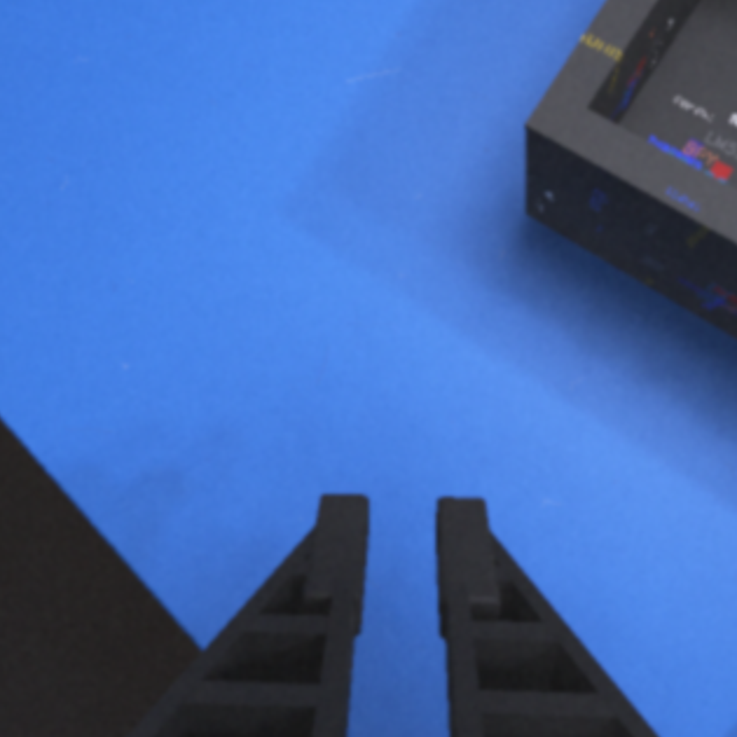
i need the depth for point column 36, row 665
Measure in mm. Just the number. 629
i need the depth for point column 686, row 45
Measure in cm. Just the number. 17.8
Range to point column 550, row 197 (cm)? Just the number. 15.9
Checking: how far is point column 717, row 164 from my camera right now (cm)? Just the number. 17.5
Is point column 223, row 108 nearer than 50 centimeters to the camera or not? yes
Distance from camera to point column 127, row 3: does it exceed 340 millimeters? no
